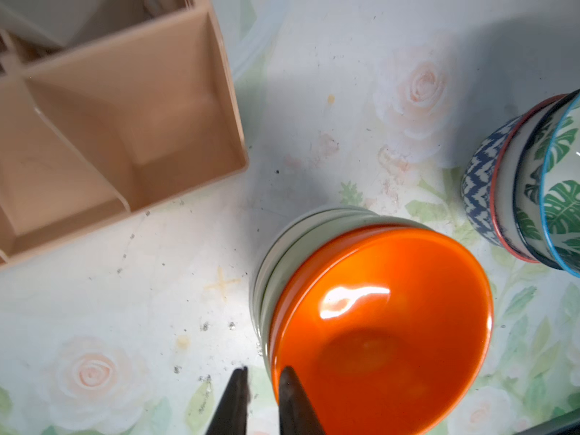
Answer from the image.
- tool tip to the orange bowl @ (382, 323) along axis: 4.2 cm.
- Euclidean distance to the blue patterned bowl @ (478, 183) from fingertips: 21.1 cm.
- sideways alignment to the orange bowl @ (382, 323): Right by 6.9 cm.
- Gripper-view vertical move to the red-rimmed bowl @ (500, 196): Up.
- TCP lateral offset to the red-rimmed bowl @ (500, 196): Right by 16.8 cm.
